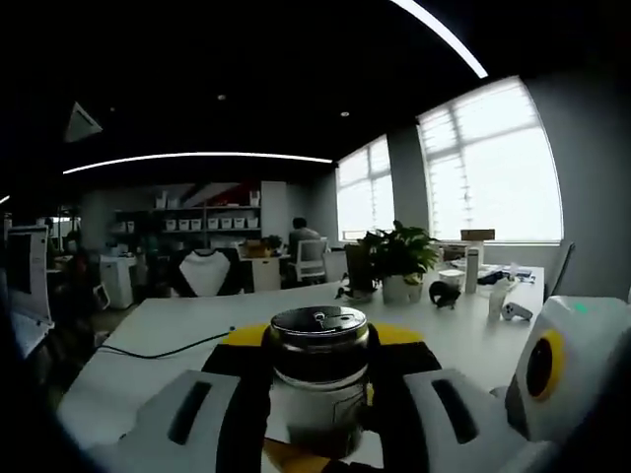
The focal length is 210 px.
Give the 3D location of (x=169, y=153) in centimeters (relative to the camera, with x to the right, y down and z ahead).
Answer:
(-269.2, -142.8, 271.3)

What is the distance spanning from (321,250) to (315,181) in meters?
2.92

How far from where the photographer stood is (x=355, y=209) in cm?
391.6

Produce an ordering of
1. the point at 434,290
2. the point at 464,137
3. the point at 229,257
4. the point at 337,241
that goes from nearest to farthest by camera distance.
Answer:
the point at 434,290
the point at 229,257
the point at 464,137
the point at 337,241

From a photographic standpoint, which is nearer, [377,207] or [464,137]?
[464,137]

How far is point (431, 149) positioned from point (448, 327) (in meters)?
2.46

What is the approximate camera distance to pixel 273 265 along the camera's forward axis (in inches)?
112.07

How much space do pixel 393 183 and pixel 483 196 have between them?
4.663ft

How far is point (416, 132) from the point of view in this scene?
7.868 ft

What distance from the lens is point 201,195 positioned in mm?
4427

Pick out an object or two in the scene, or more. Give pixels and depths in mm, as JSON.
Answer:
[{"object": "potted plant", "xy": [399, 258], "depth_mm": 857}, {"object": "seasoning bottle", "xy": [318, 378], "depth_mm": 74}, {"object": "white table", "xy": [177, 320], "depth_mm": 613}]

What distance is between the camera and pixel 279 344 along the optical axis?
0.269 ft

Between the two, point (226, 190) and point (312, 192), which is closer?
point (226, 190)

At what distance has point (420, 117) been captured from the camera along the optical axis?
7.669ft

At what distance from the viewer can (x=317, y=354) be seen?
0.08 m

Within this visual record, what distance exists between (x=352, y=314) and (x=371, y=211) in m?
3.54

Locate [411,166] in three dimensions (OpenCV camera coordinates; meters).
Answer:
(1.238, -0.944, 2.574)

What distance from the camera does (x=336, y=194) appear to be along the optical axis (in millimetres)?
4482
